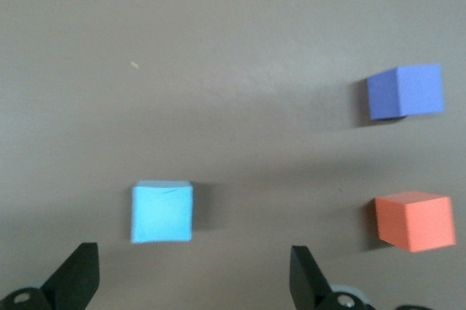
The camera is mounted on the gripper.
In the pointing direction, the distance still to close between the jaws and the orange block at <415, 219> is 7.4 in.
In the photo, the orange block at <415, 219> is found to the right of the gripper.
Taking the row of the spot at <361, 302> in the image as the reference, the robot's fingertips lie above it.
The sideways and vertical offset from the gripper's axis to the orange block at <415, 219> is 9.0 in to the right and 1.6 in down.
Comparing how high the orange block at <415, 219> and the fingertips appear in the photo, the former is higher.
